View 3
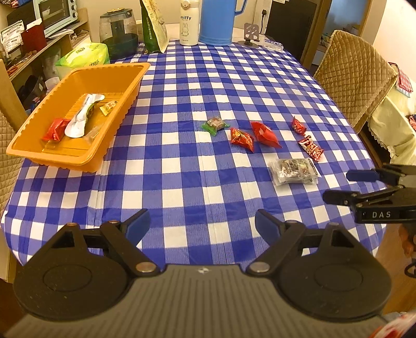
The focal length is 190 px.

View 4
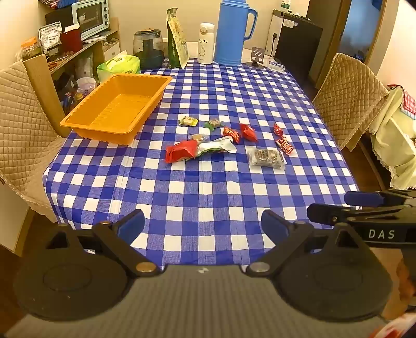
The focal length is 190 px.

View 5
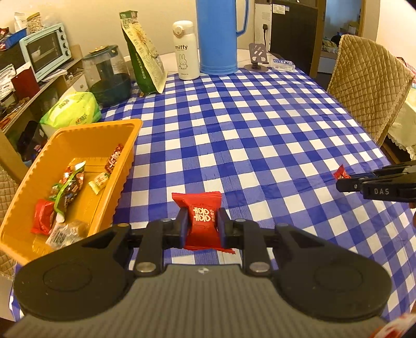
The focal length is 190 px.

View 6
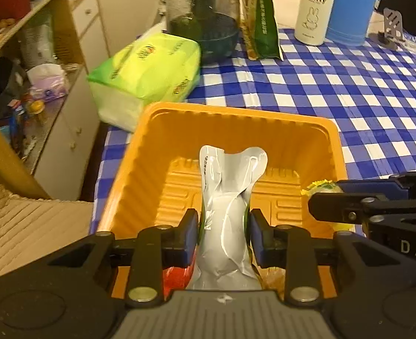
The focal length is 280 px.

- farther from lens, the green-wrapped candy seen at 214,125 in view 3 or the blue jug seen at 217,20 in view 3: The blue jug.
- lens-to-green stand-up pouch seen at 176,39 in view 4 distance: 64.3 cm.
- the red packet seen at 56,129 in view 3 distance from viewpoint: 28.3 cm.
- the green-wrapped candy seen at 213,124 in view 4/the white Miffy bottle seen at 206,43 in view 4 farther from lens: The white Miffy bottle.
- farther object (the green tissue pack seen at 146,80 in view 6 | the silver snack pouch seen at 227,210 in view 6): The green tissue pack.
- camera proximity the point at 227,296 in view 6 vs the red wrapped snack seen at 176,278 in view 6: The point at 227,296 in view 6.
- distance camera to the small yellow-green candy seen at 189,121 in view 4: 47.8 cm.
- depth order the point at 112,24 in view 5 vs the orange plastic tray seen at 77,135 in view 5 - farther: The point at 112,24 in view 5.
